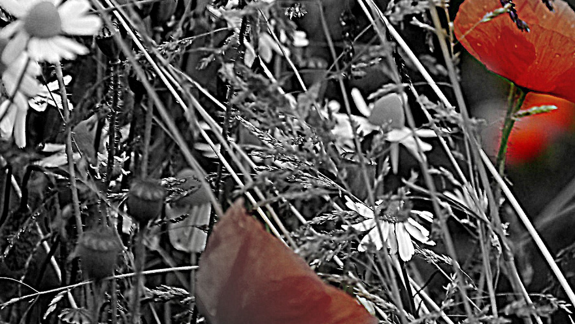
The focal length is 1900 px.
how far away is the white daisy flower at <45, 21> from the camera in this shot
59cm

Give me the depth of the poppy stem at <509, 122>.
69cm

